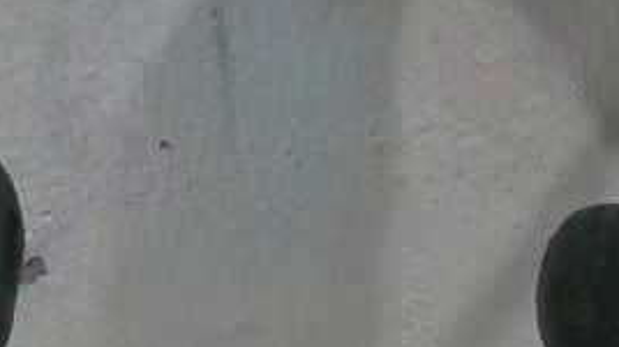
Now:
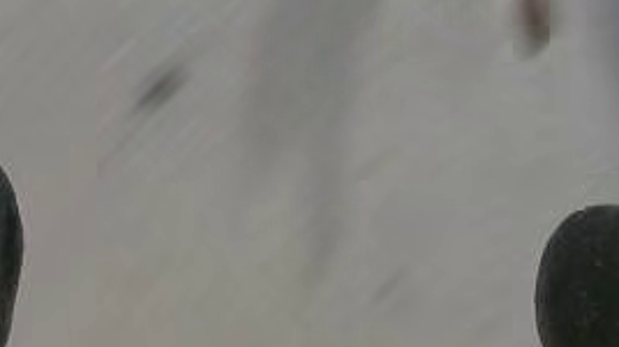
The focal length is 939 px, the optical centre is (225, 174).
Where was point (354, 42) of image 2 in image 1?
[211, 212]
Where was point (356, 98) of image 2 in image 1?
[219, 263]
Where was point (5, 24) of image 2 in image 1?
out of view
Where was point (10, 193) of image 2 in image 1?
on the gripper
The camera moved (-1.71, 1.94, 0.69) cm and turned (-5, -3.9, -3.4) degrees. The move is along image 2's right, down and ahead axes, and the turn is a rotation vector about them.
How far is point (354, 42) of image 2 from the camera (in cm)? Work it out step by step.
Same point in image 1: (211, 212)
Lens distortion: small
Without the rotation = (211, 212) rotated by (5, 3.9, 3.4) degrees = (275, 131)
Shift in y = 131 − 42 = 89 px
Pixels from centre = 131 − 174 = -43 px
Depth = (focal length × move down − pixels from centre × move ahead) ÷ shift = (939 × 1.94 − (-43) × 0.69) ÷ 89 = (1821.66 − (-29.67)) ÷ 89 = 1851.33 ÷ 89 = 20.8 cm
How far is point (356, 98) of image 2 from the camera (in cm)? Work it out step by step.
Same point in image 1: (219, 263)
Lens distortion: small
Without the rotation = (219, 263) rotated by (5, 3.9, 3.4) degrees = (280, 182)
Shift in y = 182 − 98 = 84 px
Pixels from centre = 182 − 174 = 8 px
Depth = (focal length × move down − pixels from centre × move ahead) ÷ shift = (939 × 1.94 − 8 × 0.69) ÷ 84 = (1821.66 − 5.52) ÷ 84 = 1816.14 ÷ 84 = 21.6 cm
